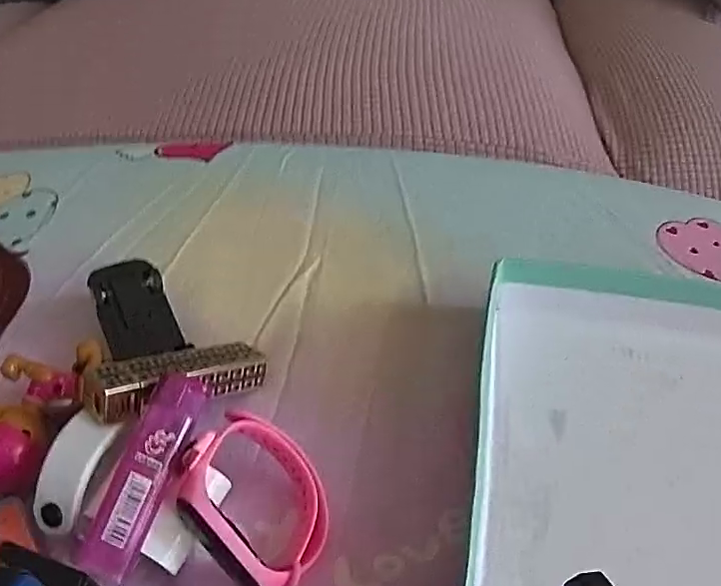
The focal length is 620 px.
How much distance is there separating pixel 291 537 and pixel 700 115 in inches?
18.53

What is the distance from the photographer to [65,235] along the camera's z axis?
1.125 feet

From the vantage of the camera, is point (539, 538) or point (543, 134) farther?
point (543, 134)

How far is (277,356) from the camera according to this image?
0.277m

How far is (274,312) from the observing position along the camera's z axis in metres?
0.295

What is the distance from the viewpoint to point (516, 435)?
0.791 feet

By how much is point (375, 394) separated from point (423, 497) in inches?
2.05

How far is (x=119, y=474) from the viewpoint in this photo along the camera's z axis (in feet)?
0.637

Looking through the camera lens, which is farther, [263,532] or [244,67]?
[244,67]

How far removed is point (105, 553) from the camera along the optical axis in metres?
0.179

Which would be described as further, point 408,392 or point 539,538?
point 408,392

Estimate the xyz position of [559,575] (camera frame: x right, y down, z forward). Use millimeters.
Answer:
(75, 100, 199)

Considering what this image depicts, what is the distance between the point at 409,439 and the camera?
0.806 feet

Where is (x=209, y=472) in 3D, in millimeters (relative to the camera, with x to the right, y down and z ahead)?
(-55, 65, 213)

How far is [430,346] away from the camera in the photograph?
278 millimetres

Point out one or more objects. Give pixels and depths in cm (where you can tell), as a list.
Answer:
- black toy car [140,309]: 26.8 cm
- purple lead case [150,479]: 19.5 cm
- cartoon-printed cloth [364,250]: 32.2 cm
- pink watch [260,514]: 22.5 cm
- empty white tray [484,509]

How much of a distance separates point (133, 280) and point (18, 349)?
0.077 m

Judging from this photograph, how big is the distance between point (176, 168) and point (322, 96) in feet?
0.455
